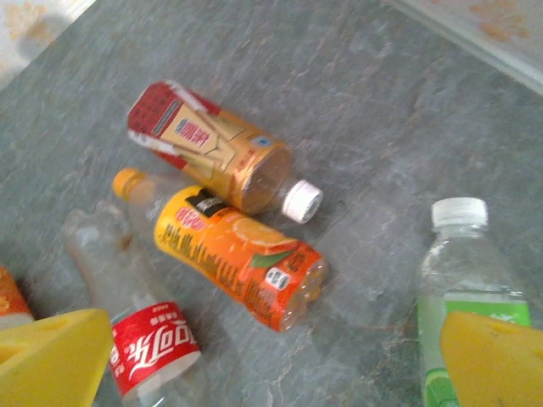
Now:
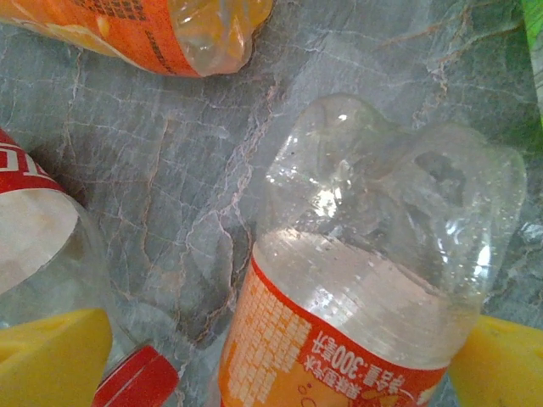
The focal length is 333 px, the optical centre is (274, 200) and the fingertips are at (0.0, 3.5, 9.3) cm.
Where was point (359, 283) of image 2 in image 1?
out of view
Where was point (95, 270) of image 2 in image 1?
[194, 393]
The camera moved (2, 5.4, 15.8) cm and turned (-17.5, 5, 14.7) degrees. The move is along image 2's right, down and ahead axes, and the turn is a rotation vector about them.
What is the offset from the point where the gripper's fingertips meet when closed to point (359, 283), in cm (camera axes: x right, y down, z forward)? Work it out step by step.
Match in image 1: out of view, so can't triangulate
Depth ≈ 7.4 cm
Right of the camera = (x - centre x) · depth / focal length = (359 - 274) · 7.4 / 333 = 1.9 cm
Down from the camera = (y - centre y) · depth / focal length = (283 - 200) · 7.4 / 333 = 1.8 cm
Offset = (right, down, depth) - fingertips = (1.9, 1.8, 7.4) - (0.0, 3.5, 9.3) = (1.9, -1.7, -1.9) cm
Would the fingertips close on that exact spot? no
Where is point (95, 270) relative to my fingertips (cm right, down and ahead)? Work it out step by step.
Match in image 1: (194, 393)
Lens distortion: small
With the camera's turn undone = (194, 393) rotated by (17.5, -5, -14.7) degrees = (209, 293)
Disparity in x = 209 - 95 = 114 px
Pixels from centre = 209 - 274 = -65 px
Depth = (focal length · move right - pixels from centre · move ahead) / disparity = (333 · 2 - (-65) · 15.8) / 114 = (666 - (-1027)) / 114 = 1693 / 114 = 14.9 cm
Right of the camera = (x - centre x) · depth / focal length = (95 - 274) · 14.9 / 333 = -8.0 cm
Down from the camera = (y - centre y) · depth / focal length = (270 - 200) · 14.9 / 333 = 3.1 cm
Offset = (right, down, depth) - fingertips = (-8.0, 3.1, 14.9) - (0.0, 3.5, 9.3) = (-8.0, -0.4, 5.6) cm
Would the fingertips close on that exact spot? no
